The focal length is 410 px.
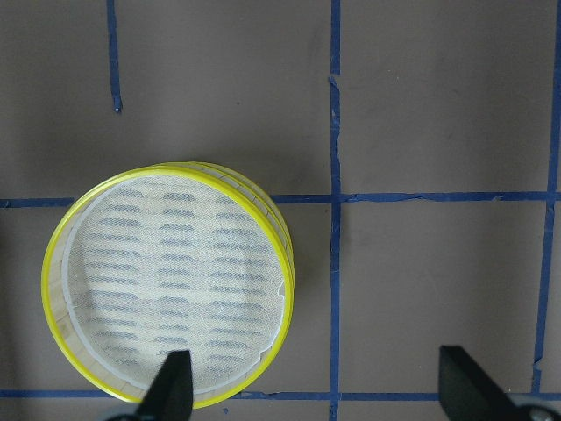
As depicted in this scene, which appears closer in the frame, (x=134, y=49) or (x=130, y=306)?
(x=130, y=306)

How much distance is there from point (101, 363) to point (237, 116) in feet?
0.930

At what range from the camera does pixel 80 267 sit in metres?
0.379

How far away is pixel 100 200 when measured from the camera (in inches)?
14.10

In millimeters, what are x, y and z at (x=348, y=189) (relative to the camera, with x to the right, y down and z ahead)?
(73, -23, 454)

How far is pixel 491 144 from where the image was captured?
17.34 inches

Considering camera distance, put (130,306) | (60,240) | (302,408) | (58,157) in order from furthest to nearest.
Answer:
1. (302,408)
2. (58,157)
3. (130,306)
4. (60,240)

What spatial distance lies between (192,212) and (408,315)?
0.901ft

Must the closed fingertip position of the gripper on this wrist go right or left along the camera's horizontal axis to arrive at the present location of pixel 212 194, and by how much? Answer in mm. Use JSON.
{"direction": "left", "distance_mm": 75}

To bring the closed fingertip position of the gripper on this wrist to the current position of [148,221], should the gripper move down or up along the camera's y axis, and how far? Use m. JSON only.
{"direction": "up", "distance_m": 0.048}

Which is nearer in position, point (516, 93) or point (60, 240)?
point (60, 240)

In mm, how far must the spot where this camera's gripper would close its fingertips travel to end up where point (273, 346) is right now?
211

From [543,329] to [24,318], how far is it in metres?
0.615

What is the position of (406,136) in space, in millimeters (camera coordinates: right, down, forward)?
(135, -81, 443)

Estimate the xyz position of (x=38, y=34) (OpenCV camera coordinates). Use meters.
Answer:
(-0.268, -0.193, 0.445)

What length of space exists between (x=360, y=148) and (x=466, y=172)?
0.389 ft

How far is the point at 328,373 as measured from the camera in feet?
1.590

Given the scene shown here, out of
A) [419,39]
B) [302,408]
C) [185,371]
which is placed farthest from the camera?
[302,408]

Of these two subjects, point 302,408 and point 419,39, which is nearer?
point 419,39

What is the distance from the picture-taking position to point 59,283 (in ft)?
1.197

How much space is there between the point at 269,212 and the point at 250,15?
21.6 cm

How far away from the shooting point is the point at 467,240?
456mm

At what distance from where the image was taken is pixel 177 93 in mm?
447

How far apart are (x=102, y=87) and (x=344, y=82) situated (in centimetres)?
26.6

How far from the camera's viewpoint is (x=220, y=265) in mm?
383

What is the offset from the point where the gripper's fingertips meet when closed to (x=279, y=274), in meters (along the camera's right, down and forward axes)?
(-0.015, 0.001, 0.219)

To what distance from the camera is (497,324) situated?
18.41 inches
